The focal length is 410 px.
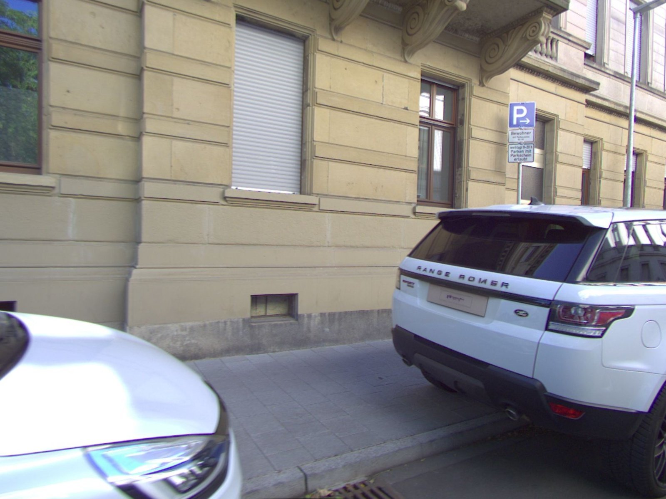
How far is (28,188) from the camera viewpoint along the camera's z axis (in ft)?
13.2

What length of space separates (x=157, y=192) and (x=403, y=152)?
3.65m

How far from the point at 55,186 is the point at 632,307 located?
506 centimetres

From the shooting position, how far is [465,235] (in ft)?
10.3

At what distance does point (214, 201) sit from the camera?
15.7ft

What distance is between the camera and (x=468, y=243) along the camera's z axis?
118 inches

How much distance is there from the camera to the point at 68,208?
13.9ft

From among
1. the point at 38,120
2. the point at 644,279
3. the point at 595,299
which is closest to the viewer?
the point at 595,299

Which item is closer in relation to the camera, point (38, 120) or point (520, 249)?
point (520, 249)

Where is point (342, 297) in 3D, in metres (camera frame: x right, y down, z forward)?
(0.12, 0.64, 5.67)

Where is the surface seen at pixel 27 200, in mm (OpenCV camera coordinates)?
(-3146, -489, 4051)

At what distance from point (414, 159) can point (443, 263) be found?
368cm

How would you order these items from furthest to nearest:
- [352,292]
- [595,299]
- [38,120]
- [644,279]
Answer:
[352,292] → [38,120] → [644,279] → [595,299]

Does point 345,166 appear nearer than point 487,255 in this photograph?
No

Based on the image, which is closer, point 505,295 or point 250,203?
point 505,295

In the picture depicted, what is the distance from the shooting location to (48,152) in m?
4.13

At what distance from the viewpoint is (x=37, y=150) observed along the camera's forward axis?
4.24 meters

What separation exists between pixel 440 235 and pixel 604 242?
42.1 inches

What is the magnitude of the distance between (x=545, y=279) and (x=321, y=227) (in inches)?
134

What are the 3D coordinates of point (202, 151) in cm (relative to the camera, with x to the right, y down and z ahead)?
(-152, -109, 469)

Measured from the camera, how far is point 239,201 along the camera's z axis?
4.94 meters

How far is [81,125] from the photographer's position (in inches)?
168

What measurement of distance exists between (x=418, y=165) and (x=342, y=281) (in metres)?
3.16
